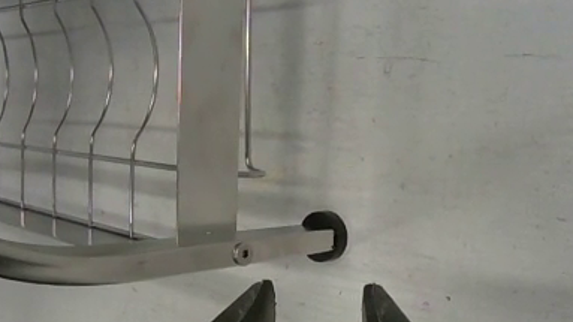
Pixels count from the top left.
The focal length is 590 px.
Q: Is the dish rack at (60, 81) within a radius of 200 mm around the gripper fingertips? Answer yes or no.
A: no
